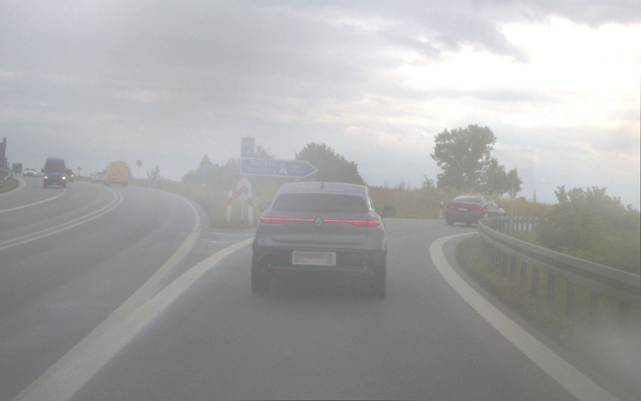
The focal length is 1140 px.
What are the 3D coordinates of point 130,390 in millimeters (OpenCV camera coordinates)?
(-1316, 1349, 7996)

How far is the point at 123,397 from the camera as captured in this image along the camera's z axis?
7.86 metres

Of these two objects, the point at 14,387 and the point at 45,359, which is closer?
the point at 14,387

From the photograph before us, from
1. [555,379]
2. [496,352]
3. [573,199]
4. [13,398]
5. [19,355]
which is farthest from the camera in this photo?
[573,199]

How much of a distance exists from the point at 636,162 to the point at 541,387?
2785 cm

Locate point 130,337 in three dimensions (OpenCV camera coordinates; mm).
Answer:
(-1756, 1306, 10690)

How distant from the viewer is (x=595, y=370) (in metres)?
9.57

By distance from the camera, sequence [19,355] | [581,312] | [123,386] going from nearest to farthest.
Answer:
[123,386], [19,355], [581,312]

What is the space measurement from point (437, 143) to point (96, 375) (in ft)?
93.6

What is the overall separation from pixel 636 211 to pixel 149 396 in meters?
32.3

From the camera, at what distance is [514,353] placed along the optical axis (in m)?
10.4

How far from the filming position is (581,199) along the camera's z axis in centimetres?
3804

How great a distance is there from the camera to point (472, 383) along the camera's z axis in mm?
8810

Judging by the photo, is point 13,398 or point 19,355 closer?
point 13,398

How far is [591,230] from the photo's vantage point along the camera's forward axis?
34783 millimetres

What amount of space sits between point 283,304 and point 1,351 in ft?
15.4

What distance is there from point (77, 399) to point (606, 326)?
6.93 meters

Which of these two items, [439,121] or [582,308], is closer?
[582,308]

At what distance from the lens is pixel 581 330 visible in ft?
41.6

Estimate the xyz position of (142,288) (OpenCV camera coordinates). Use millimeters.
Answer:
(-2341, 1219, 15239)

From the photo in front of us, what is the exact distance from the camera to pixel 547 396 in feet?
27.6

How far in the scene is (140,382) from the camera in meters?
8.43

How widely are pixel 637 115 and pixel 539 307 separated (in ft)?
71.9
